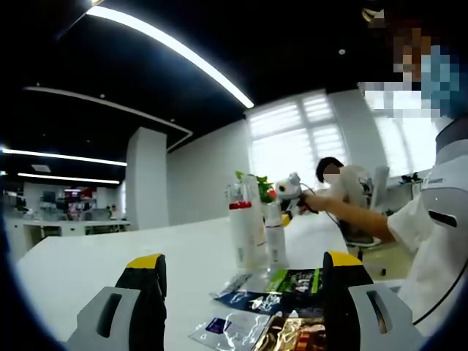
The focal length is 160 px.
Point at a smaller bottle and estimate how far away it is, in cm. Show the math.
Pixel: (273, 219)
Edge pixels: (266, 236), (284, 233)
Span in the image = sqrt((284 - 266)**2 + (236 - 233)**2) = 18 px
Real span ~ 3.1 cm
Distance = focal length * real span / span in the image = 160 * 3.1 / 18 = 27.6 cm
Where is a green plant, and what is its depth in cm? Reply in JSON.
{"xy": [265, 186], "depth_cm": 112.4}
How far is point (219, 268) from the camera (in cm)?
27.9
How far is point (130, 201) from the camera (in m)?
2.411
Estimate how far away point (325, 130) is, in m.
2.241
